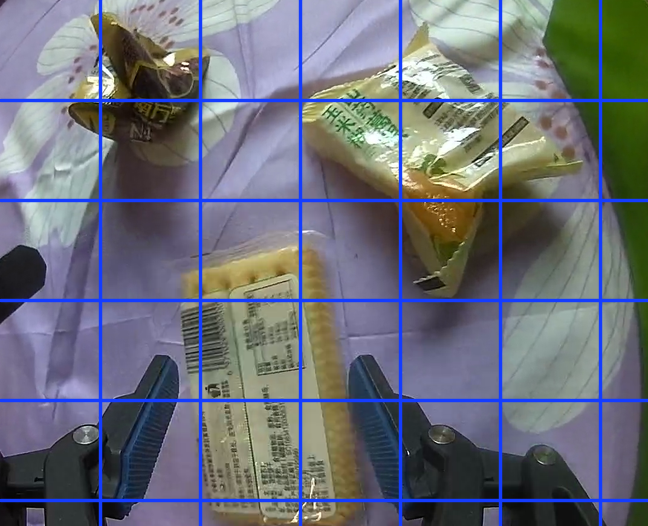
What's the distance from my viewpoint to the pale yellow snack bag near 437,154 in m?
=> 0.112 m
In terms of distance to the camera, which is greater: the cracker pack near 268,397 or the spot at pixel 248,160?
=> The spot at pixel 248,160
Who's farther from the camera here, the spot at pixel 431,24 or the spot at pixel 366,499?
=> The spot at pixel 431,24
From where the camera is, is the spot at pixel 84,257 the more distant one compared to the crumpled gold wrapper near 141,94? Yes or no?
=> Yes
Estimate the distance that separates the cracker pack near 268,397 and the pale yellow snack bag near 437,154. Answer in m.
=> 0.090 m
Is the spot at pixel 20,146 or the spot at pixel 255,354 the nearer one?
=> The spot at pixel 255,354
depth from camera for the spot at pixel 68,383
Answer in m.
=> 0.156 m
